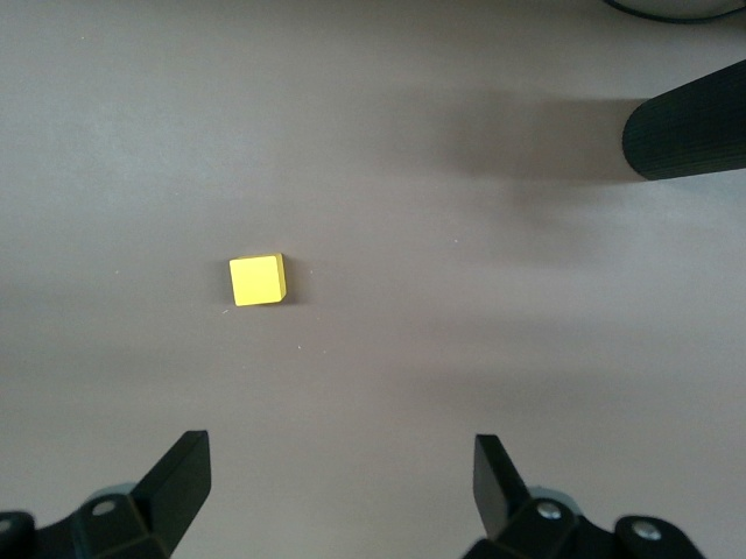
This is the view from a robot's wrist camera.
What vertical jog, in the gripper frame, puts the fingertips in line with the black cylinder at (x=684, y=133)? up: 16.7 centimetres
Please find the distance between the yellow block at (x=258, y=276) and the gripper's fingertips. 33.7 centimetres
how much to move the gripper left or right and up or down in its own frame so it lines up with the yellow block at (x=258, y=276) left: 11.0 centimetres, then up: 2.8 centimetres
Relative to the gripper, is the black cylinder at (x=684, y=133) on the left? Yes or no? no
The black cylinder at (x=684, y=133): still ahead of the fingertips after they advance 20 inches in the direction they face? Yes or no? no
